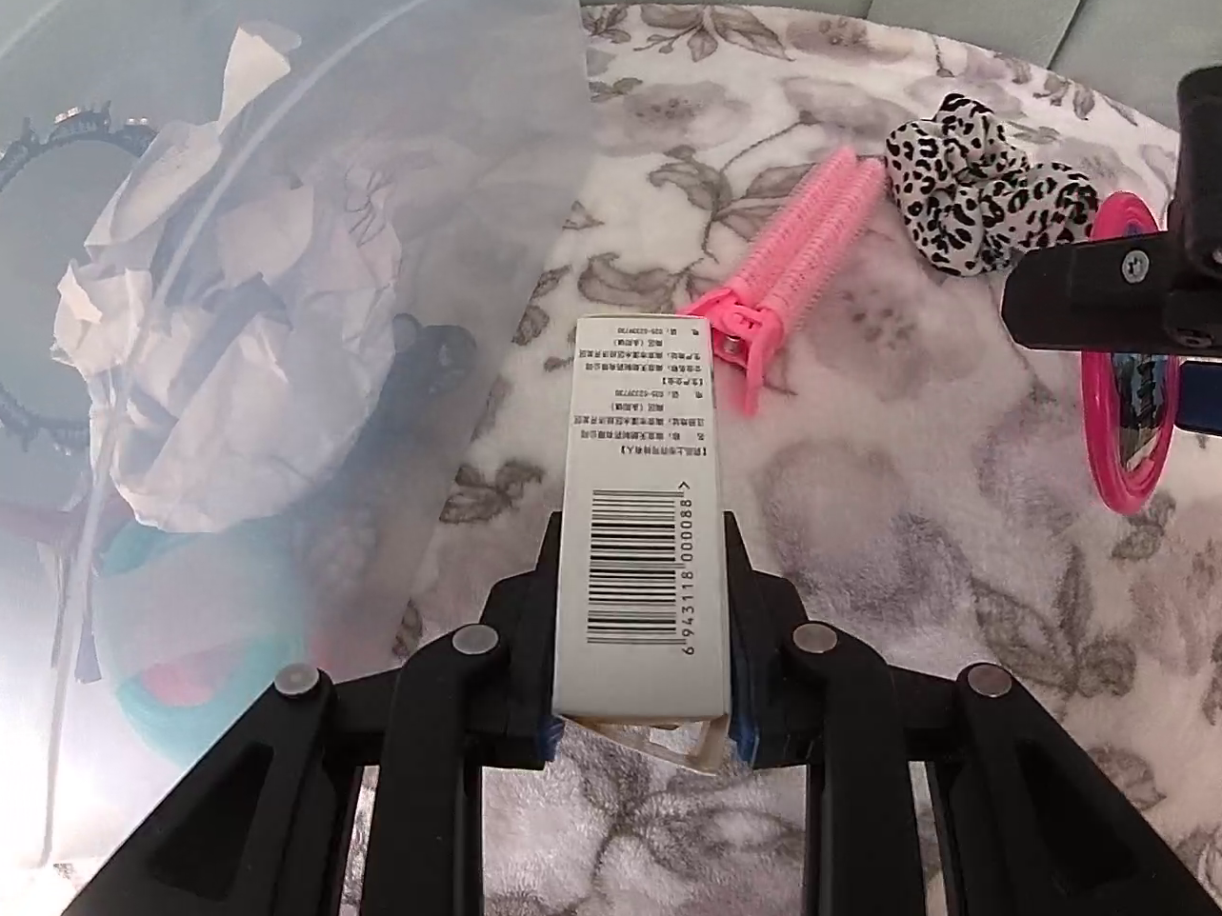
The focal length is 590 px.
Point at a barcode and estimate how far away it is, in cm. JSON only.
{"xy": [635, 526], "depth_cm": 8.6}
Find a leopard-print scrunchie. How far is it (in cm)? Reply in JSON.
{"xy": [973, 199], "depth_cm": 16.7}
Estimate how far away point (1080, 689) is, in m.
0.109
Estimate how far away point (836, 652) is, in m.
0.074
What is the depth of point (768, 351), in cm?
15.7
